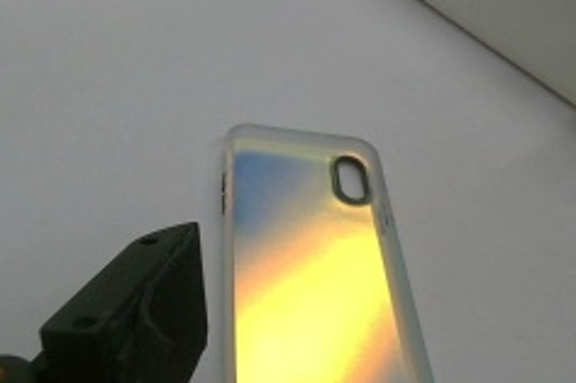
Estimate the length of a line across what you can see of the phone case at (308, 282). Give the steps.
Real span ≈ 7.4 cm
Edge pixels: (228, 282), (406, 282)
Span in the image = 406 - 228 = 178 px
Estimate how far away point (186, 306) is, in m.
0.092
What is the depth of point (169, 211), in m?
0.212
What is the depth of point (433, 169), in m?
0.281
